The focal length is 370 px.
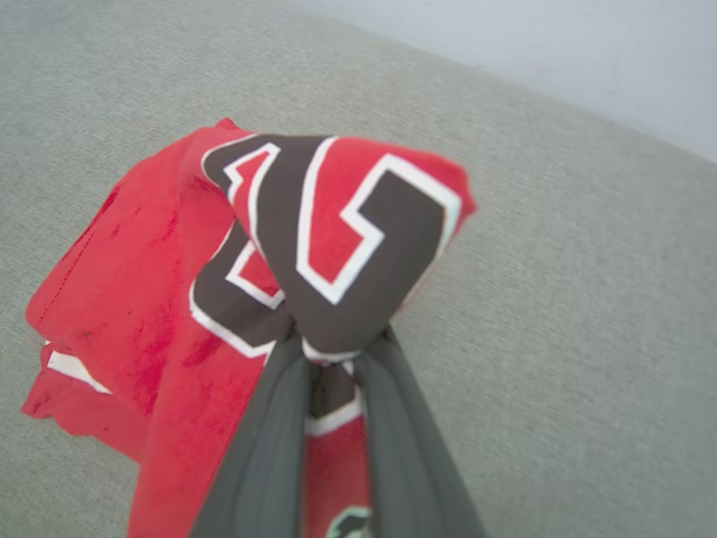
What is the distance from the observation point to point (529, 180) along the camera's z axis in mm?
276

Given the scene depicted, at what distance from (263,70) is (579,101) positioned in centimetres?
40.8

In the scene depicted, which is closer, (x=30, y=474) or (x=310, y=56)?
(x=30, y=474)

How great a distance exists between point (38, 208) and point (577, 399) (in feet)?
1.15

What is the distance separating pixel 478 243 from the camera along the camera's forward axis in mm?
244

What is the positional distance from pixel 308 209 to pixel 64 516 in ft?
0.70

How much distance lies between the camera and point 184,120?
259 mm

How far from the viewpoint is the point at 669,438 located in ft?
0.69

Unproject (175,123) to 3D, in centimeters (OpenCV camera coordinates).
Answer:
(-13.5, -10.8, 25.7)

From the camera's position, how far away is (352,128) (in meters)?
0.27

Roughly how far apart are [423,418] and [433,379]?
0.15 m

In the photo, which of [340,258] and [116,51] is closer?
[340,258]

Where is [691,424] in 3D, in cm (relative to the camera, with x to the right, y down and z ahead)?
(19.4, 9.1, 21.7)

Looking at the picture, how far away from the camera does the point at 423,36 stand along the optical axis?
0.48m

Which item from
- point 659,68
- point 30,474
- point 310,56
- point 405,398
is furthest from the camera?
point 659,68

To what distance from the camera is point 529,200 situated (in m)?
0.27

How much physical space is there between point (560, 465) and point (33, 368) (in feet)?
0.95

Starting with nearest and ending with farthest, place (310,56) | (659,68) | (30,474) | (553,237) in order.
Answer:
(30,474)
(553,237)
(310,56)
(659,68)

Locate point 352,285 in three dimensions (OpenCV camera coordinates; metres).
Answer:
(-0.001, 0.003, 0.070)

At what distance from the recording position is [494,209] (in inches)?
10.17

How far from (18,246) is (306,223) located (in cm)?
23.9

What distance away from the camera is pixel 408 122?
11.30 inches

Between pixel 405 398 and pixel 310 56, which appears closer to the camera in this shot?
pixel 405 398
